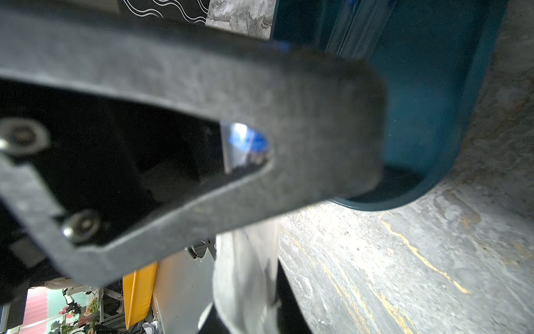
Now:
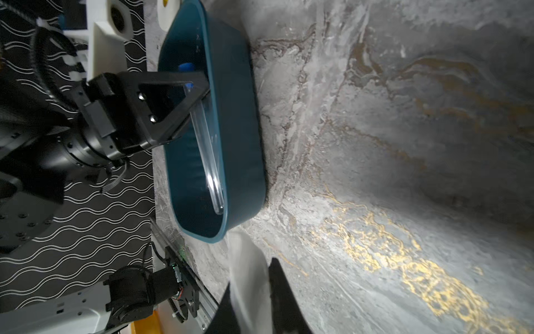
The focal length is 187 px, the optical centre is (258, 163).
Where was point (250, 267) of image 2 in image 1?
moved
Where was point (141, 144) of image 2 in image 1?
moved
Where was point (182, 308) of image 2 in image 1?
[199, 246]
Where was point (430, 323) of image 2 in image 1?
out of view
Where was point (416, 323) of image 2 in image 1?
out of view
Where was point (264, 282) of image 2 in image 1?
on the gripper
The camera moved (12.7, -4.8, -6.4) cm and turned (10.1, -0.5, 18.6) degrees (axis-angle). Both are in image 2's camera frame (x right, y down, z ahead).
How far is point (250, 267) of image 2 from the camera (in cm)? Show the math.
Same point in image 1: it moved, so can't triangulate
Estimated depth: about 8.5 cm
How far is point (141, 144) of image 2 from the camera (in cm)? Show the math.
Same point in image 1: it moved, so can't triangulate
Estimated depth: about 19.3 cm
